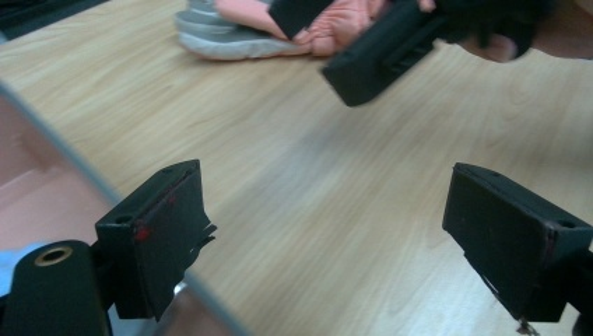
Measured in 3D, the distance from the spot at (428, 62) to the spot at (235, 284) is 31.5 centimetres.
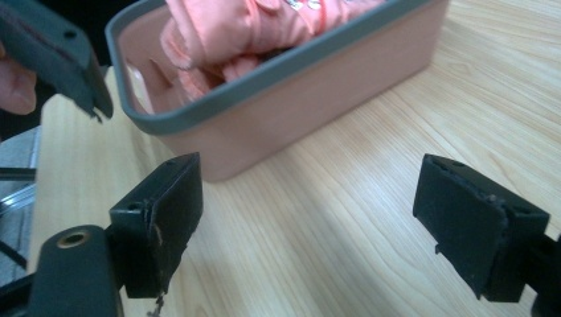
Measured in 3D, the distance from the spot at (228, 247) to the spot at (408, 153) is 15.0 centimetres.
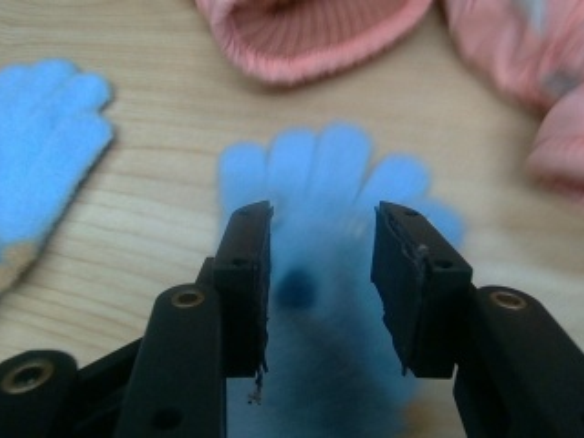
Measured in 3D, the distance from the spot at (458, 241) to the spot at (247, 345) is 9.0 centimetres.
